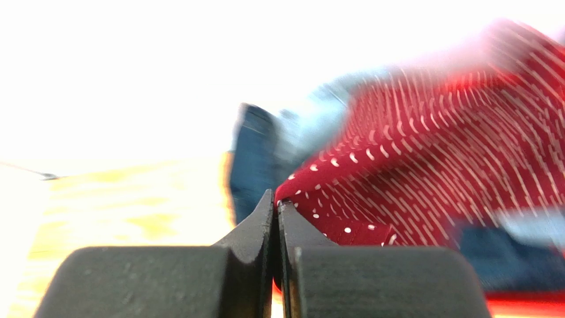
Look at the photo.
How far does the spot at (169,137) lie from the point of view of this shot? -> I'd say 63 centimeters.
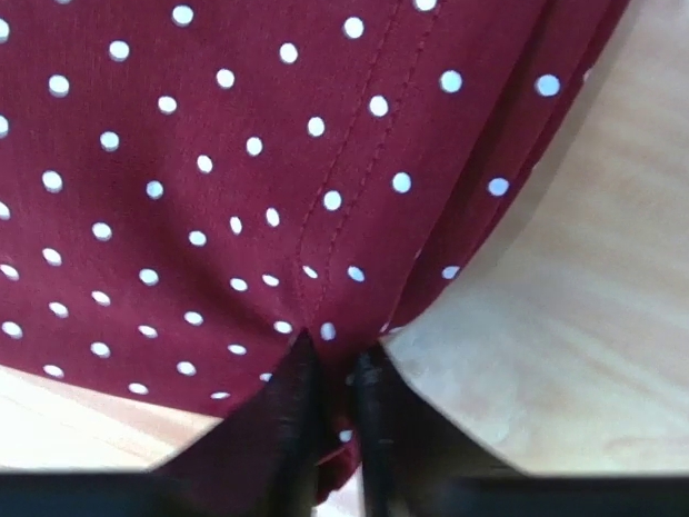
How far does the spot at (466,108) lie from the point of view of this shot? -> I'd say 12 centimeters.
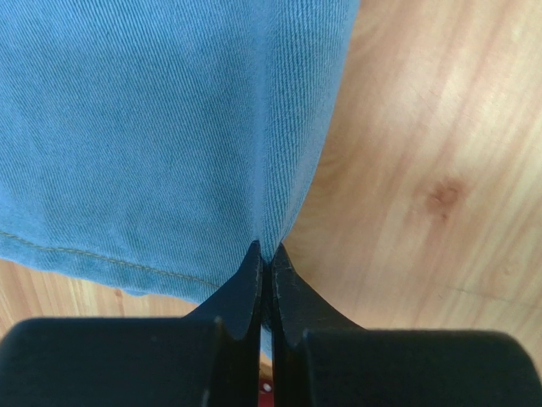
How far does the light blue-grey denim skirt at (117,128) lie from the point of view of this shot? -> I'd say 14 centimeters.
